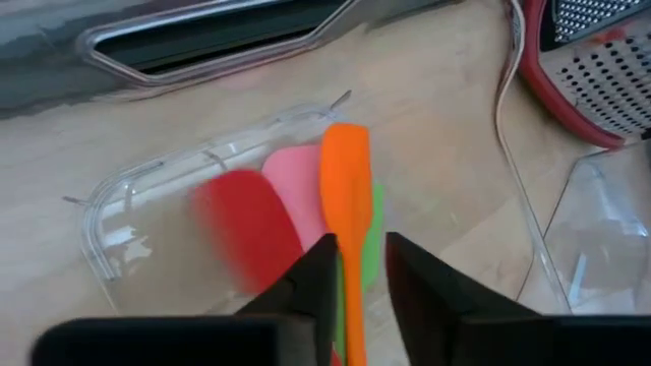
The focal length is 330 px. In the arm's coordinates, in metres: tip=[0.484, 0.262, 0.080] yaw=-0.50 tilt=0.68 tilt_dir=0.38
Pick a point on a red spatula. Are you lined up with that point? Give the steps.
Red spatula: pixel (244, 220)
Going straight down, the gripper lands at: (287, 242)
Gap right in the image ≈ -0.021 m
Gap up in the image ≈ 0.011 m
Image right, in the arm's axes = (cos(yaw), sin(yaw)) = (cos(-0.50), sin(-0.50)) = (0.878, -0.479)
Image up, in the arm's axes = (-sin(yaw), cos(yaw)) = (0.479, 0.878)
Move = gap right · image right + gap up · image up = -0.021 · (0.878, -0.479) + 0.011 · (0.479, 0.878) = (-0.013, 0.020) m
Target = tip + move = (0.484, 0.262) + (-0.013, 0.020) = (0.471, 0.282) m
Length of the move = √((-0.013)² + 0.020²) = 0.024 m
Lined up (within 0.02 m)? 0.024 ≥ 0.02, so no
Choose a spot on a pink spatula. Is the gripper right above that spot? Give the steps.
Pink spatula: pixel (296, 193)
Going straight down, the gripper lands at: (287, 242)
Gap right in the image ≈ 0.002 m
Gap up in the image ≈ 0.024 m
Image right, in the arm's axes = (cos(yaw), sin(yaw)) = (cos(-0.50), sin(-0.50)) = (0.878, -0.479)
Image up, in the arm's axes = (-sin(yaw), cos(yaw)) = (0.479, 0.878)
Move = gap right · image right + gap up · image up = 0.002 · (0.878, -0.479) + 0.024 · (0.479, 0.878) = (0.013, 0.020) m
Target = tip + move = (0.484, 0.262) + (0.013, 0.020) = (0.497, 0.282) m
Length of the move = √(0.013² + 0.020²) = 0.024 m
Lined up (within 0.02 m)? 0.024 ≥ 0.02, so no
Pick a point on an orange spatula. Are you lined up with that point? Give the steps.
Orange spatula: pixel (346, 203)
Going straight down, the gripper lands at: (287, 242)
Gap right in the image ≈ 0.015 m
Gap up in the image ≈ 0.018 m
Image right, in the arm's axes = (cos(yaw), sin(yaw)) = (cos(-0.50), sin(-0.50)) = (0.878, -0.479)
Image up, in the arm's axes = (-sin(yaw), cos(yaw)) = (0.479, 0.878)
Move = gap right · image right + gap up · image up = 0.015 · (0.878, -0.479) + 0.018 · (0.479, 0.878) = (0.022, 0.009) m
Target = tip + move = (0.484, 0.262) + (0.022, 0.009) = (0.506, 0.271) m
Length of the move = √(0.022² + 0.009²) = 0.024 m
Lined up (within 0.02 m)? 0.024 ≥ 0.02, so no
